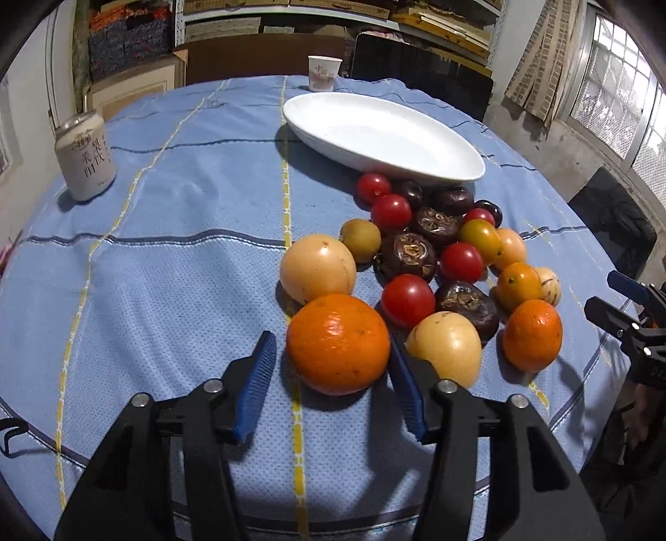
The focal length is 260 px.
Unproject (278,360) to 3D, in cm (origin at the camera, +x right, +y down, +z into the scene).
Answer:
(-2.5, 4.3, 12.1)

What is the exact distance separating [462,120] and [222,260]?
2.027 feet

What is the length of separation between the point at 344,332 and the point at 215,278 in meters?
0.090

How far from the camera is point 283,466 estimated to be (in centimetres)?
8.8

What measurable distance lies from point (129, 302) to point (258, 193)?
0.131 metres

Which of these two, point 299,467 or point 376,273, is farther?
point 376,273

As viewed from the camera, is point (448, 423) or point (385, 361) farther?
point (385, 361)

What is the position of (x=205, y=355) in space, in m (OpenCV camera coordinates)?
(-0.063, 0.041, 0.115)

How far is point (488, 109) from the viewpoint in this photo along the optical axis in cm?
129.0

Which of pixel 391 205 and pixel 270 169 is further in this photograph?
pixel 270 169

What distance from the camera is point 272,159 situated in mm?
236

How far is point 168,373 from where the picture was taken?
103 mm

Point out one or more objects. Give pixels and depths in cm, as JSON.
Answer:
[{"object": "tabletop", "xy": [167, 271], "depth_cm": 14.1}, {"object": "pale fruit", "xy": [446, 348], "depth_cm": 9.8}]

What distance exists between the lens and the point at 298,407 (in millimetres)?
107

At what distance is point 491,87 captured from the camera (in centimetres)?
110.2

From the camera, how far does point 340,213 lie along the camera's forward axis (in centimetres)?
19.7

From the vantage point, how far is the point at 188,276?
14.2cm

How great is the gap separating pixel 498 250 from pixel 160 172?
314 millimetres
